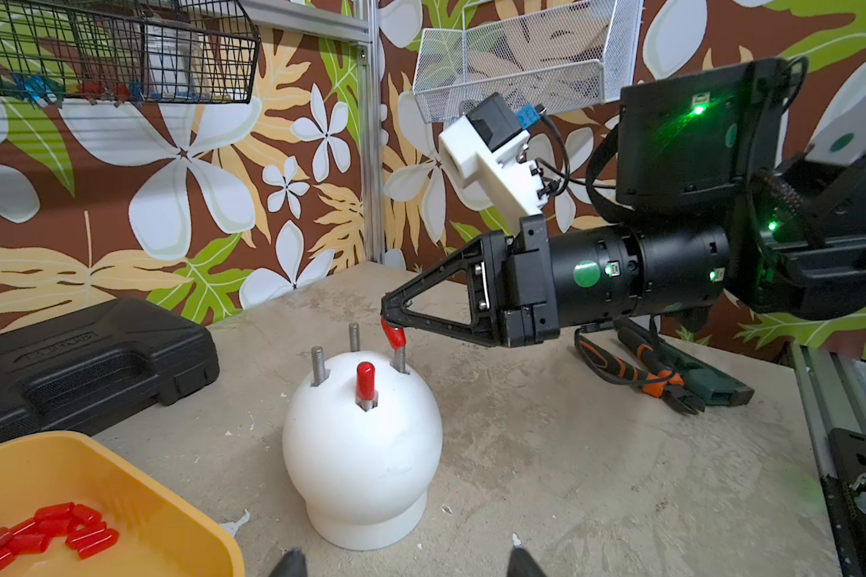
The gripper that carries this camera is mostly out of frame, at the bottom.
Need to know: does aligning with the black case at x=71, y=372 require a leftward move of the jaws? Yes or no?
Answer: yes
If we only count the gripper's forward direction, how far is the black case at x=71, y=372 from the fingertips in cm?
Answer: approx. 26.4 cm
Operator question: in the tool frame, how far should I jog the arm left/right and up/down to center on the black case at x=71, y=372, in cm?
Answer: 31.9 cm to the left, then 10.2 cm down
